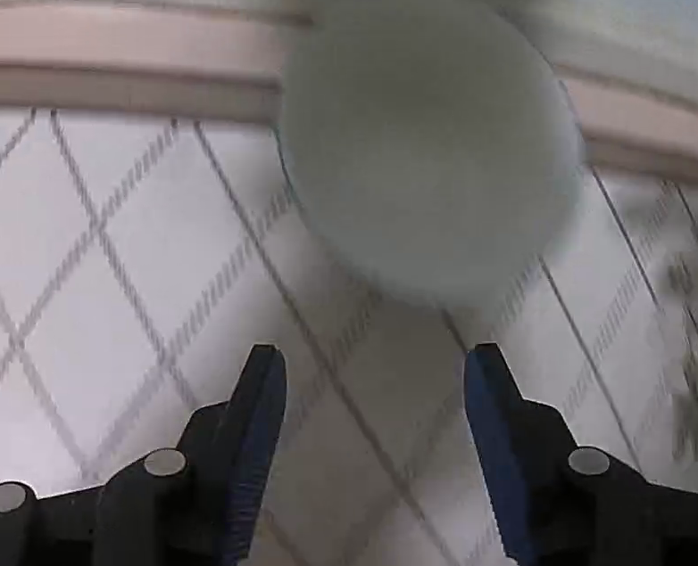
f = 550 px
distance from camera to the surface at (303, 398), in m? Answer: Roughly 0.227 metres
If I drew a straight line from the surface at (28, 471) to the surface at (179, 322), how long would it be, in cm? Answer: Roughly 9.9 centimetres
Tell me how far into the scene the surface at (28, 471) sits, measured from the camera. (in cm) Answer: Roughly 19.9 centimetres
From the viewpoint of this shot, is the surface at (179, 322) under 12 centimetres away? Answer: No
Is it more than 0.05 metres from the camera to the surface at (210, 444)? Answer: Yes
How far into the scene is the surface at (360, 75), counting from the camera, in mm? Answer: Roughly 184 millimetres
